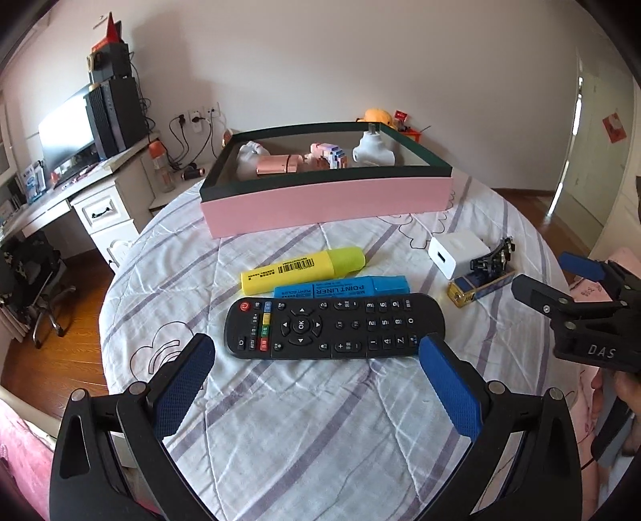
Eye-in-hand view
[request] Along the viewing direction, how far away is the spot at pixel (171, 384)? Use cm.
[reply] Its depth is about 6.7cm.
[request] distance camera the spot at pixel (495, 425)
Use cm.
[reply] Around 4.4cm.
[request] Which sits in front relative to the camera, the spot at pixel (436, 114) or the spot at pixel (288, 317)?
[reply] I'd say the spot at pixel (288, 317).
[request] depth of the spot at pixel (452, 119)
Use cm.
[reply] That's 126.8cm.
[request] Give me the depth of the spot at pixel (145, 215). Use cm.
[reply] Around 91.7cm.
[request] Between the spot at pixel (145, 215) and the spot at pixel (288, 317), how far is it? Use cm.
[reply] About 109.8cm.
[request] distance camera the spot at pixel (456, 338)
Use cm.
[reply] Maybe 15.2cm.
